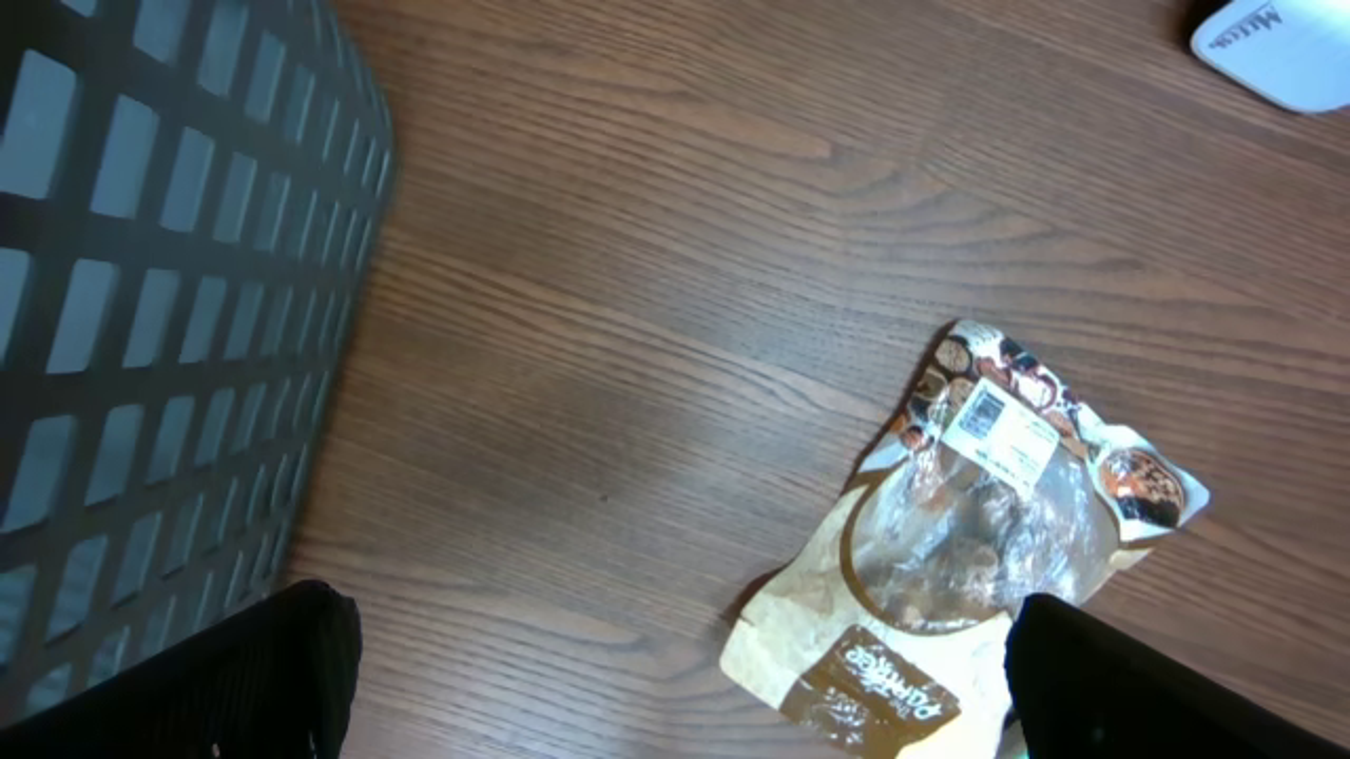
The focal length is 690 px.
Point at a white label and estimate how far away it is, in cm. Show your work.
Location: (1000, 435)
Edges: (962, 409), (1044, 465)
Apparent size = sqrt((1044 - 962)^2 + (465 - 409)^2) = 99 px
Real size: about 4.9 cm
Distance from the camera = focal length * real size / apparent size = 690 * 4.9 / 99 = 34.2 cm
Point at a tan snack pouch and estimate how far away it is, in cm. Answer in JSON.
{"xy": [1009, 498], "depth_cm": 34.4}
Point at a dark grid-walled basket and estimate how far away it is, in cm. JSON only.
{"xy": [199, 138], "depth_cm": 17.9}
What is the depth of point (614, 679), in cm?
38.0
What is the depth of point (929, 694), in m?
0.345
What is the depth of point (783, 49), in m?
0.364
